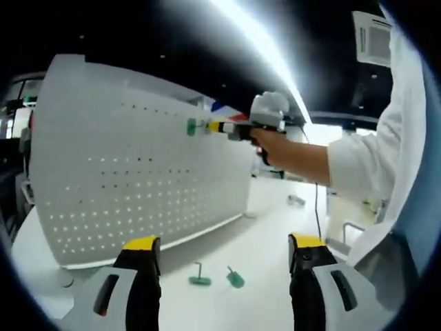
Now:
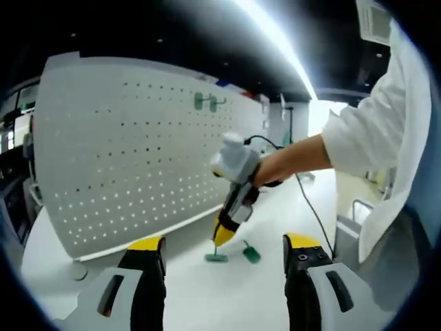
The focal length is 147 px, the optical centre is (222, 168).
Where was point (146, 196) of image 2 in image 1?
[135, 215]
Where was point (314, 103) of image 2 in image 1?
[308, 127]
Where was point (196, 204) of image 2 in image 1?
[183, 227]
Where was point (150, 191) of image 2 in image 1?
[139, 211]
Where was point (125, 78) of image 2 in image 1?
[122, 97]
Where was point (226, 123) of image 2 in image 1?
[217, 149]
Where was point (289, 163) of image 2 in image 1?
moved
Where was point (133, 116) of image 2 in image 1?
[127, 137]
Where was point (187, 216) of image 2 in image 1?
[174, 239]
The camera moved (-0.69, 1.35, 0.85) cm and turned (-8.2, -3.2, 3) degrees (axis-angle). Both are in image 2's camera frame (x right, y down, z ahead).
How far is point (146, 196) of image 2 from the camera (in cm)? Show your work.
Match in image 1: (135, 215)
Lens distortion: too large to triangulate
Estimated depth: about 27.1 cm
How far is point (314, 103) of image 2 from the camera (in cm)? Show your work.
Match in image 1: (308, 127)
Lens distortion: too large to triangulate
Estimated depth: about 400.0 cm
